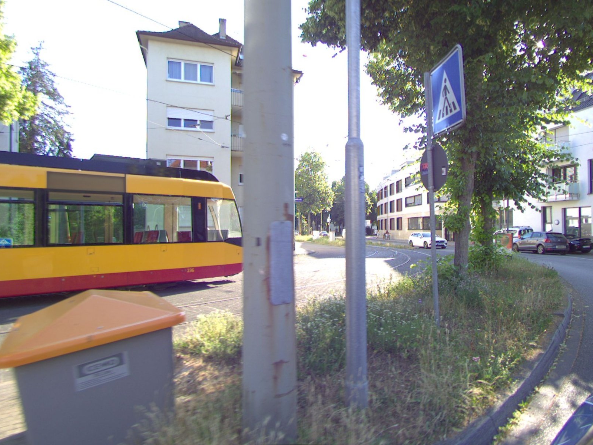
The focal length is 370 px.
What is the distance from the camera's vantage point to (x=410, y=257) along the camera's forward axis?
21119 mm

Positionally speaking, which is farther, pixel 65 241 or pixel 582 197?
pixel 582 197

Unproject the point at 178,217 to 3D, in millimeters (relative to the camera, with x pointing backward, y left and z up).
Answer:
(-12582, 4008, 152)

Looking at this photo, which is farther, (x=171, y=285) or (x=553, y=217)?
(x=553, y=217)

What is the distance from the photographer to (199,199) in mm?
10564

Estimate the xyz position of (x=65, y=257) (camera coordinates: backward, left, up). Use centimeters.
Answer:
(-843, 525, -76)

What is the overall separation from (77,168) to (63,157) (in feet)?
1.40

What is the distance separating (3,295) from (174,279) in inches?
140

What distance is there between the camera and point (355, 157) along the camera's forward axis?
2.78m

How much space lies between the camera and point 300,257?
2152cm

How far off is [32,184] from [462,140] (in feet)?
30.2

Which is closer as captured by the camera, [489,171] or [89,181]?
[89,181]

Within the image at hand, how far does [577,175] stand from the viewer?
93.3 ft

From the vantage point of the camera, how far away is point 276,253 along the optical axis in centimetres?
2480

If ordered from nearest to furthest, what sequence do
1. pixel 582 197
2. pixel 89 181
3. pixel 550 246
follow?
1. pixel 89 181
2. pixel 550 246
3. pixel 582 197

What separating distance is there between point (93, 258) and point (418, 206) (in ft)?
161

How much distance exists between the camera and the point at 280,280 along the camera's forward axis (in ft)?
37.7

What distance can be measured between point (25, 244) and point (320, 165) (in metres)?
64.5

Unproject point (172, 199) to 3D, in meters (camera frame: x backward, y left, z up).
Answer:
(-12.18, 4.09, 0.74)

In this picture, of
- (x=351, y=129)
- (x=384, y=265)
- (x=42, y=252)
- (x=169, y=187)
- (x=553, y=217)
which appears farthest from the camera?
(x=553, y=217)

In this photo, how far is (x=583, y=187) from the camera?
27.2 metres

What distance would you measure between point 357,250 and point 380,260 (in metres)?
9.46

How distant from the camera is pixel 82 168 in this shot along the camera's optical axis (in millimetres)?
8923
